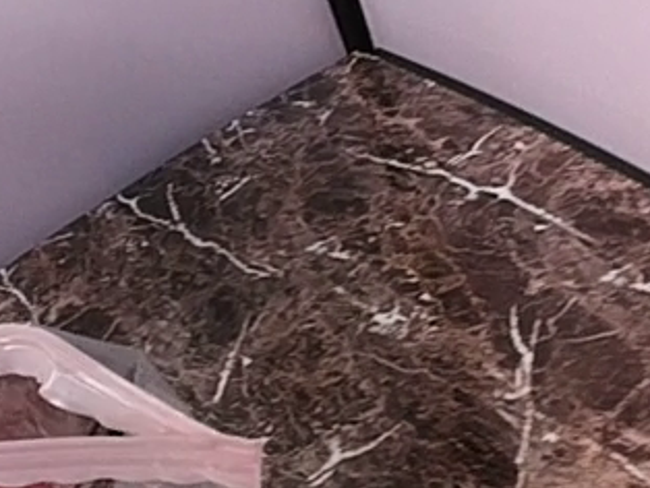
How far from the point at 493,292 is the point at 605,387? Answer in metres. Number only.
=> 0.119
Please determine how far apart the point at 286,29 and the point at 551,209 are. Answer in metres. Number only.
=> 0.457
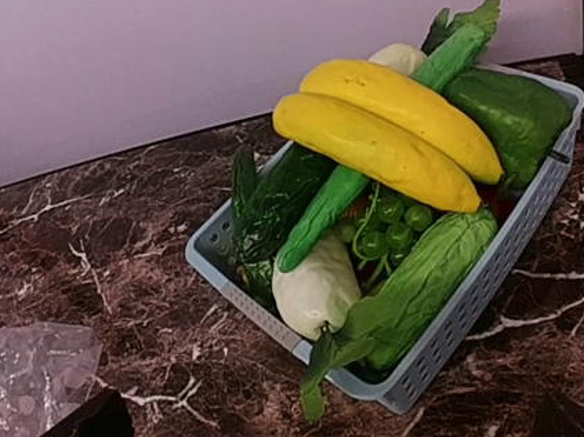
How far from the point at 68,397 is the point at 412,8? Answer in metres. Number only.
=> 0.569
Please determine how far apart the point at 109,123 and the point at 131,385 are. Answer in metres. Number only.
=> 0.435
